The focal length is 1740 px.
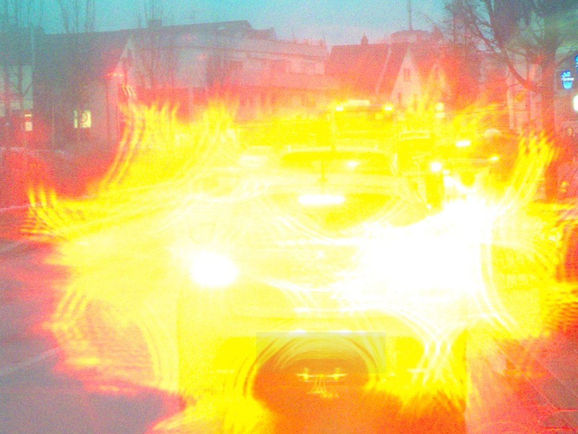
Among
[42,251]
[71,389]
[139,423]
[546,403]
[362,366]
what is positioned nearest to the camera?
[362,366]

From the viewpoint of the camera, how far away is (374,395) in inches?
375

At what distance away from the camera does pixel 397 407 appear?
958cm

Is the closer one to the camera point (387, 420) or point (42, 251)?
point (387, 420)

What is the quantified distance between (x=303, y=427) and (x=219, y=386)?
522 millimetres

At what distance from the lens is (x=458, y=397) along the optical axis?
9.63m

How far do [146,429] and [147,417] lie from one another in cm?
16

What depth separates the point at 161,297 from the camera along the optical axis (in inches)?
384

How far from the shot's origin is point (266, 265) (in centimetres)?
971

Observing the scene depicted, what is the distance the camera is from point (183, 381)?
31.6 ft

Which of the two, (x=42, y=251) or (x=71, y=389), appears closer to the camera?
(x=71, y=389)

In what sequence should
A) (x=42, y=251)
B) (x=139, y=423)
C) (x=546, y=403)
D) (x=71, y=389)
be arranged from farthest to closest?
(x=42, y=251) > (x=71, y=389) > (x=546, y=403) > (x=139, y=423)

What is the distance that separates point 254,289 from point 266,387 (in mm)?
543

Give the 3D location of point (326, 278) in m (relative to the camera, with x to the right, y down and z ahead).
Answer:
(0.21, 0.33, 9.63)

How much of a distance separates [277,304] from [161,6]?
153 feet

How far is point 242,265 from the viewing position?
31.7 feet

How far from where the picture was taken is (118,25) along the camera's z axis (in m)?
42.0

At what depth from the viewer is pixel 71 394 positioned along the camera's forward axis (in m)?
11.6

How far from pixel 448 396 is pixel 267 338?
106 cm

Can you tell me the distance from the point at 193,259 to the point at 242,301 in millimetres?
353

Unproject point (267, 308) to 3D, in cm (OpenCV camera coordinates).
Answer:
(-12, 50, 969)

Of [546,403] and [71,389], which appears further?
[71,389]

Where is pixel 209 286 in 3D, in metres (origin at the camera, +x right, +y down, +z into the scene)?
(-0.45, 0.39, 9.90)
